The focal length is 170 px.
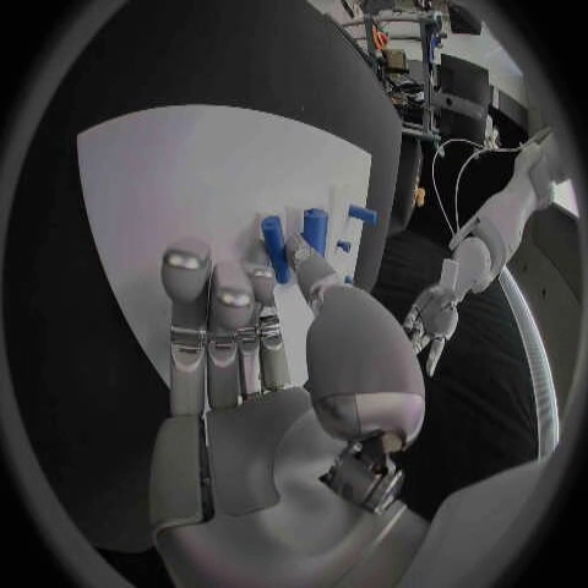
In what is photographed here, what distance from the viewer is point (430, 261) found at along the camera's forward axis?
157.8 cm

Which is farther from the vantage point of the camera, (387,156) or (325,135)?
(387,156)

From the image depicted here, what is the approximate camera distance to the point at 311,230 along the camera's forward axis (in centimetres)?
13.6

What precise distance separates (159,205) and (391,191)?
62.0cm

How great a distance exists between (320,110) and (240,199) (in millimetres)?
119

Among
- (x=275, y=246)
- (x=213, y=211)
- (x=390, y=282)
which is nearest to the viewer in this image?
(x=213, y=211)

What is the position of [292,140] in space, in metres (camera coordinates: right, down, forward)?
(0.003, -0.104, 0.117)

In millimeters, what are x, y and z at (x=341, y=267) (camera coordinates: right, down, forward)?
(93, -36, 279)

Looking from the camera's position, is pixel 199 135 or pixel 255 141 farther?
pixel 255 141

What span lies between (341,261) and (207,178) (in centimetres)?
23.3

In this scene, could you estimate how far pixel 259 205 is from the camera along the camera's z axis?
4.68 inches

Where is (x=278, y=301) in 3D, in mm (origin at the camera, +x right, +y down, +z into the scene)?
(-11, 8, 181)

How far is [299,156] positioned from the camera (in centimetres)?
12.8

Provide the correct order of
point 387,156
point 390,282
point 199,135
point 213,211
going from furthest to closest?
1. point 390,282
2. point 387,156
3. point 213,211
4. point 199,135

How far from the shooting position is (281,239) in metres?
0.124

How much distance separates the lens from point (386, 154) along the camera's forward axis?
12.56 inches

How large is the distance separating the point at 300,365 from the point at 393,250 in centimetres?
197.3

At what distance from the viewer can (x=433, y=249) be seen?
5.841ft

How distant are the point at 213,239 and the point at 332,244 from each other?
0.166m

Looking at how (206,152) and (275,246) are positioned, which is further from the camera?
(275,246)

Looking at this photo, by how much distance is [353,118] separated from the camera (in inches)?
6.72

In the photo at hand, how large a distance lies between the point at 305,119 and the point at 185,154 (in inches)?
4.35

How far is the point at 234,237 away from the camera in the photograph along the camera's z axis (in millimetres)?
113
